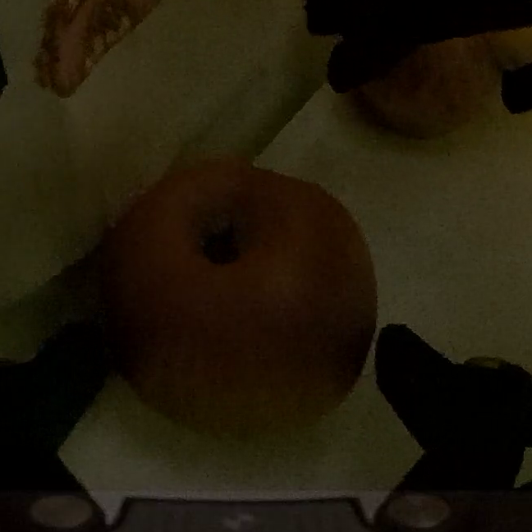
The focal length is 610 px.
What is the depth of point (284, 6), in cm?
21.4
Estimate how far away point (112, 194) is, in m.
0.154
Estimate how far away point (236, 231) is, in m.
0.133
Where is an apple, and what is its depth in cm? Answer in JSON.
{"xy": [236, 271], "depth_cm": 12.2}
